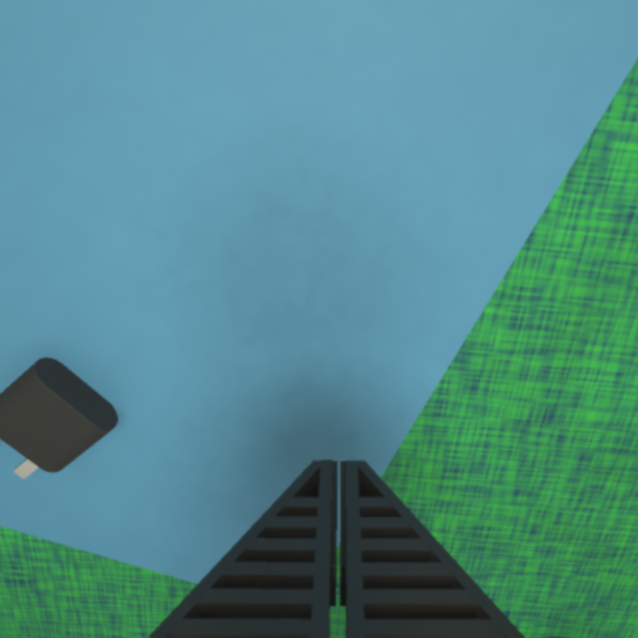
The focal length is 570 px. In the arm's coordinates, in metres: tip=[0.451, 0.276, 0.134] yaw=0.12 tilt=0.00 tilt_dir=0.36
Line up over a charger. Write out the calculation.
Charger: pixel (47, 417)
Where the gripper would land: (339, 282)
Gap right in the image ≈ -0.127 m
Gap up in the image ≈ -0.057 m
Image right, in the arm's axes = (cos(yaw), sin(yaw)) = (cos(0.12), sin(0.12)) = (0.993, 0.120)
Image up, in the arm's axes = (-sin(yaw), cos(yaw)) = (-0.120, 0.993)
Move = gap right * image right + gap up * image up = -0.127 * (0.993, 0.120) + (-0.057) * (-0.120, 0.993) = (-0.119, -0.072) m
Goal = tip + move = (0.451, 0.276) + (-0.119, -0.072) = (0.332, 0.204) m
Distance to move = sqrt((-0.119)^2 + (-0.072)^2) = 0.139 m
Lined up to begin with (within 0.02 m)? 0.139 >= 0.02, so no
